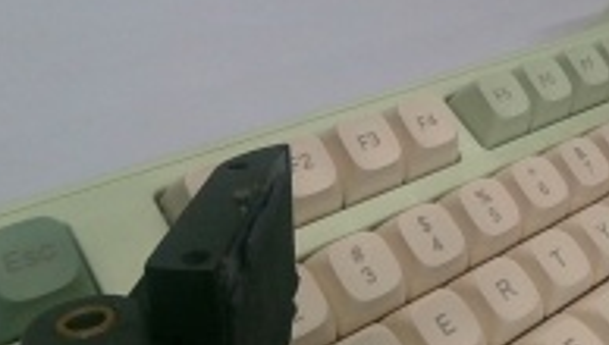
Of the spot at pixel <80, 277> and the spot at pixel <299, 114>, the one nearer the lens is the spot at pixel <80, 277>.
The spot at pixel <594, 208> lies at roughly 17 centimetres from the camera.
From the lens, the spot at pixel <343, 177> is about 15 centimetres away.
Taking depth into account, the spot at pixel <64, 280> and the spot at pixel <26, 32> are 12 centimetres apart.
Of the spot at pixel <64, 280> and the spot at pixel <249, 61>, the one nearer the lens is the spot at pixel <64, 280>.
